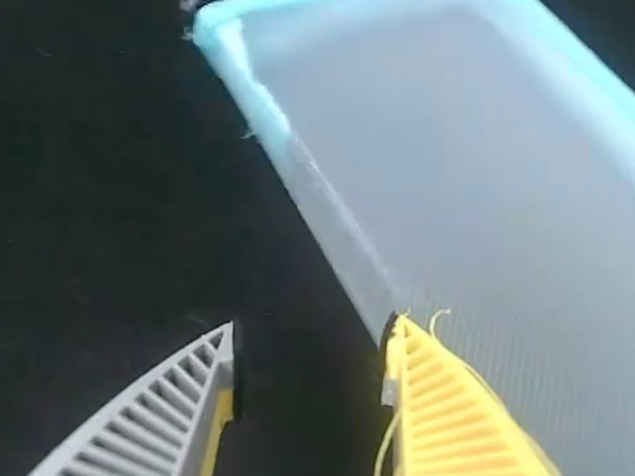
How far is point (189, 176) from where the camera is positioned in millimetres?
215

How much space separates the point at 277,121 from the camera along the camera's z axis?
212mm

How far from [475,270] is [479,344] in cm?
2.6

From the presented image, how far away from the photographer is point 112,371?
179 mm

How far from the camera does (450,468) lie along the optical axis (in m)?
0.088

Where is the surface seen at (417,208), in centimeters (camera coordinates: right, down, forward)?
(3.5, -1.0, 20.6)

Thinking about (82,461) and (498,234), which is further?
(498,234)

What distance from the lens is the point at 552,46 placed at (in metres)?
0.253

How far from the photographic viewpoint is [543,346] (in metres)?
0.187

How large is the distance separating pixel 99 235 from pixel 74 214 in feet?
0.041

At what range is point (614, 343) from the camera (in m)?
0.189

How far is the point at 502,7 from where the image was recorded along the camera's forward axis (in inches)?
10.05

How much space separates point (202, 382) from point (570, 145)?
0.173 meters

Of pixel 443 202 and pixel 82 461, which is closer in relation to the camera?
pixel 82 461

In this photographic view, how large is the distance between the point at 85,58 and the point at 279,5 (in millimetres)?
80

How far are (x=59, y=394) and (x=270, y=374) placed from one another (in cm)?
6.3

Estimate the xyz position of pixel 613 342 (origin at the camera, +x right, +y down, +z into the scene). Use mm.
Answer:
(93, 33, 190)

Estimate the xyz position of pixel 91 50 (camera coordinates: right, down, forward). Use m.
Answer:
(-0.091, -0.076, 0.241)

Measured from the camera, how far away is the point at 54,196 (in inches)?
8.19

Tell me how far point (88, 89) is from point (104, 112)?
0.014 metres

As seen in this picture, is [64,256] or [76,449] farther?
[64,256]
